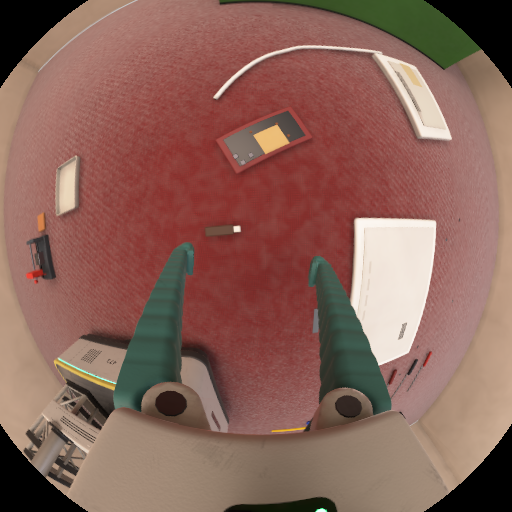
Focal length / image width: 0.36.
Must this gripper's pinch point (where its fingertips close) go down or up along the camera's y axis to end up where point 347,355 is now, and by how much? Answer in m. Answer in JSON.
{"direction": "down", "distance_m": 0.035}

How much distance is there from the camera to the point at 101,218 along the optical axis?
1.594 ft

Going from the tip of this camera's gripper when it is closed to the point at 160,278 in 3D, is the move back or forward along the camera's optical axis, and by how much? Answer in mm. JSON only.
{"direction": "back", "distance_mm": 162}

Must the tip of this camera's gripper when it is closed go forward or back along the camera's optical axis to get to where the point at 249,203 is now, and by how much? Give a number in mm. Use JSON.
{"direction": "forward", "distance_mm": 196}

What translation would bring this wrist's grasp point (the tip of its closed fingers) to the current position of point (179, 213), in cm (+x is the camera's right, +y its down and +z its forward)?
(-21.7, -13.5, 19.5)

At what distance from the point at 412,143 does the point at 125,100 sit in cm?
113.8

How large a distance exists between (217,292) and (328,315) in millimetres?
469

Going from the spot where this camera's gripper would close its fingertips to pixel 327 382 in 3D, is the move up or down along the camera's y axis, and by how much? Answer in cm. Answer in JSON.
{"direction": "down", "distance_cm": 4.9}

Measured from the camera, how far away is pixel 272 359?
0.613 metres

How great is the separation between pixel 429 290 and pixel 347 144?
2.466ft

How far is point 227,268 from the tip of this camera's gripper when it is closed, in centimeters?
24.6

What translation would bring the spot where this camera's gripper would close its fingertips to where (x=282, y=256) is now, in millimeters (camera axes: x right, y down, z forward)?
(83, -10, 230)

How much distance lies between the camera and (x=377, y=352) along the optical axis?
0.608 m

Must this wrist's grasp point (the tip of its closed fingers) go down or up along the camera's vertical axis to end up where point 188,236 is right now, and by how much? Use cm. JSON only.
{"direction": "up", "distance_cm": 6.8}

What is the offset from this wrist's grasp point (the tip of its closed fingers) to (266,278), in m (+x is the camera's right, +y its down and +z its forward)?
(0.037, 0.056, 0.242)

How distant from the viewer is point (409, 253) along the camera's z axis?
0.519 metres

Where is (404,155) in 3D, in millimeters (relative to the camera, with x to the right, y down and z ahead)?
(565, -383, 466)

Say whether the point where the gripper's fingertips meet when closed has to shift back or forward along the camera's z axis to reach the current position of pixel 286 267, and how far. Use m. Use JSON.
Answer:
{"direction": "forward", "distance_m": 0.237}

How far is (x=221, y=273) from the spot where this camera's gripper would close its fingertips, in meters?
0.257

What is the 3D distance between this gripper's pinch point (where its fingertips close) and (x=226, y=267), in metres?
0.246
